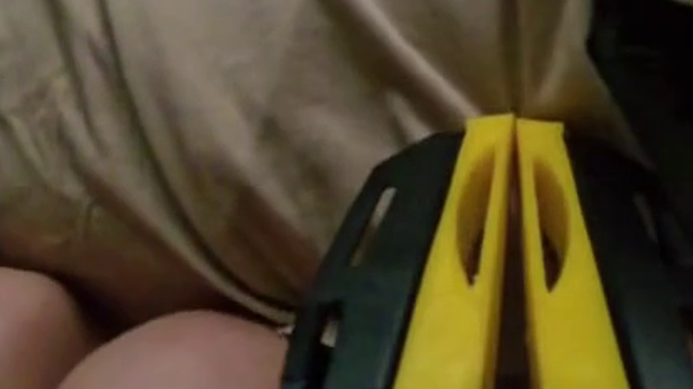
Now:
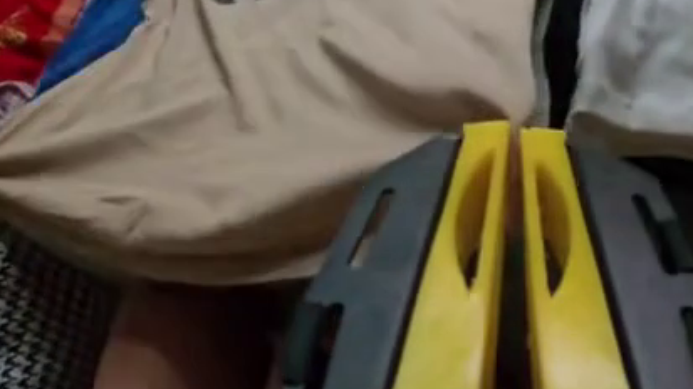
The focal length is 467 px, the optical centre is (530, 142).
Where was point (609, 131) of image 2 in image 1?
out of view
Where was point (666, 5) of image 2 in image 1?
out of view
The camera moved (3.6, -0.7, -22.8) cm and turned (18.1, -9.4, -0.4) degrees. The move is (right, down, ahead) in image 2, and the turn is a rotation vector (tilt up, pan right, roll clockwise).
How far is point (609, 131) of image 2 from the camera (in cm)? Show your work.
Match in image 1: out of view, so can't triangulate
Depth by eye ~ 29.2 cm
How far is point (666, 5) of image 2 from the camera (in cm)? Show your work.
Match in image 1: out of view, so can't triangulate
Depth by eye ~ 31.3 cm
